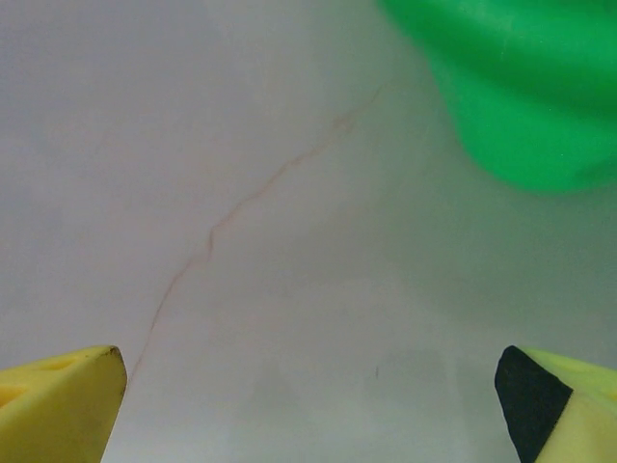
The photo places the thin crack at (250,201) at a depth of 16.9 centimetres.
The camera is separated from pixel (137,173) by 19.0 centimetres.
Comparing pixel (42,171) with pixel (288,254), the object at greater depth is pixel (42,171).
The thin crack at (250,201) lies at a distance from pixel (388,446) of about 10.8 centimetres.
